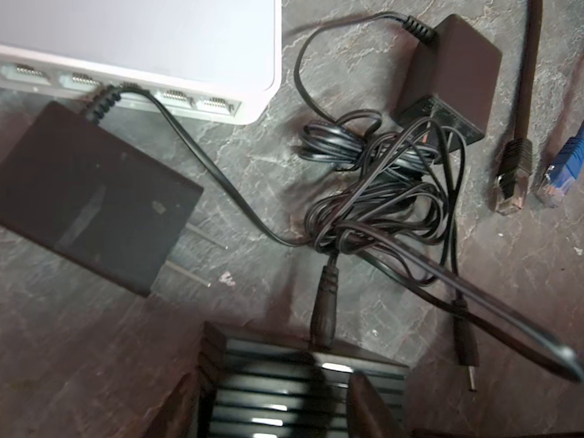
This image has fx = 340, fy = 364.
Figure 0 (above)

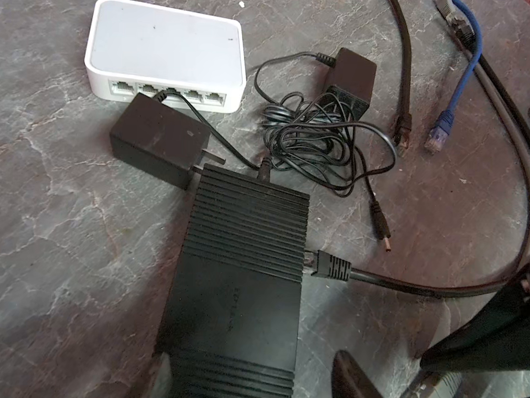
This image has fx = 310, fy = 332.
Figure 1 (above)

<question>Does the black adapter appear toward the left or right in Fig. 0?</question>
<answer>Left.</answer>
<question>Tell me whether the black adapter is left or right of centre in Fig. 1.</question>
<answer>Right.</answer>
